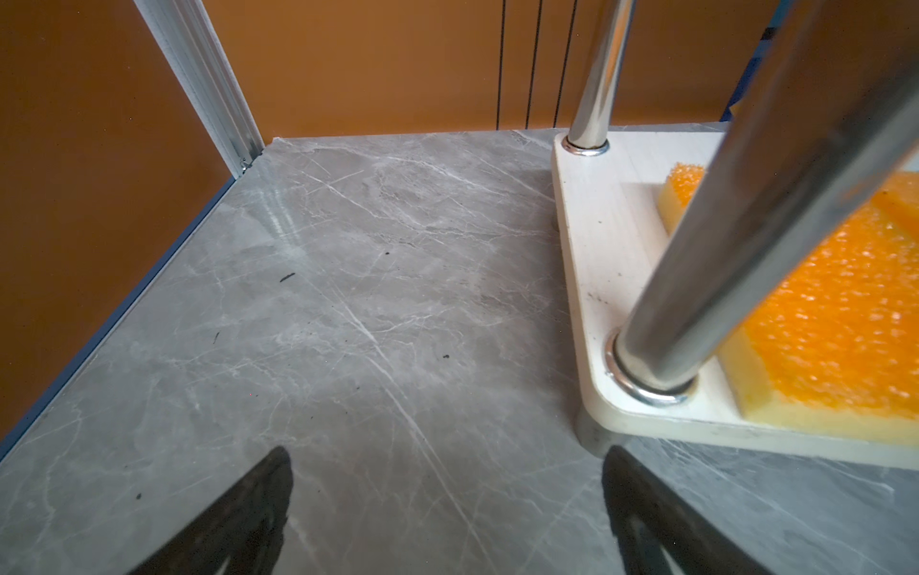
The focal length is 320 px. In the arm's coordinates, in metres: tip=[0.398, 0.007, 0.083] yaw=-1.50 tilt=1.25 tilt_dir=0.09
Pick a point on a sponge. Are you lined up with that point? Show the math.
Sponge: at (818, 360)
Going straight down, the gripper lands at: (452, 522)
Error right in the image ≈ 0.109 m
Error up in the image ≈ 0.019 m
Image right, in the arm's axes = (cos(yaw), sin(yaw)) = (cos(-1.50), sin(-1.50)) = (0.071, -0.997)
Image up, in the arm's axes = (-sin(yaw), cos(yaw)) = (0.997, 0.071)
Move = error right * image right + error up * image up = 0.109 * (0.071, -0.997) + 0.019 * (0.997, 0.071) = (0.027, -0.107) m
Goal = tip + move = (0.398, 0.007) + (0.027, -0.107) = (0.425, -0.100) m
Distance to move = sqrt(0.027^2 + (-0.107)^2) = 0.110 m
Lined up (within 0.02 m)? 0.110 >= 0.02, so no
